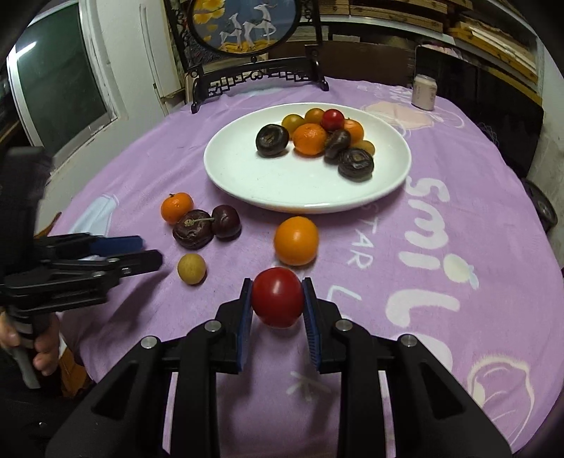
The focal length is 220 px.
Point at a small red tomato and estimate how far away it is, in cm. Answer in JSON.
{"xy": [278, 296], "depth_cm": 10.0}
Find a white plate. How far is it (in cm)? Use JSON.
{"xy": [246, 183], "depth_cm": 24.2}
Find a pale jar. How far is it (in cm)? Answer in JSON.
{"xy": [423, 91], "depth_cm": 36.3}
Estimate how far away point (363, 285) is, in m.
0.156
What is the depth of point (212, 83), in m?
0.522
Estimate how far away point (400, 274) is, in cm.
15.6
